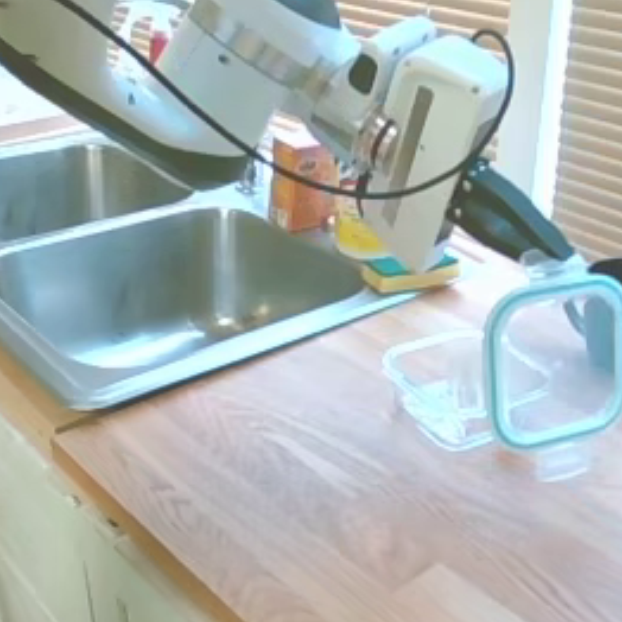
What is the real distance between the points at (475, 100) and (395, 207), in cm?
14.4
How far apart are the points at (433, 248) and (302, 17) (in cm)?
21.3
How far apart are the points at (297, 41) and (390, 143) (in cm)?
10.7
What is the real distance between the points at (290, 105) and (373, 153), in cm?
8.4
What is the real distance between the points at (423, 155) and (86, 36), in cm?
26.9
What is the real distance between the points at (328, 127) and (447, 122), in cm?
10.3
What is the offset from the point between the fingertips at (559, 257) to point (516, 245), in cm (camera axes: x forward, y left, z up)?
0.8, 3.0, 1.0
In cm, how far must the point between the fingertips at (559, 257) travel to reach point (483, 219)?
6.5
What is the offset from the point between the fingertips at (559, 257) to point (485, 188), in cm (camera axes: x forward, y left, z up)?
-0.1, 5.5, 5.1
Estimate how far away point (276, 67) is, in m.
0.665
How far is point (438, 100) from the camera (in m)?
0.668
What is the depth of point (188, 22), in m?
0.667
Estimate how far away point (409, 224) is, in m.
0.763
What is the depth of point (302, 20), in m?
0.653
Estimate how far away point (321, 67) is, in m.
0.714
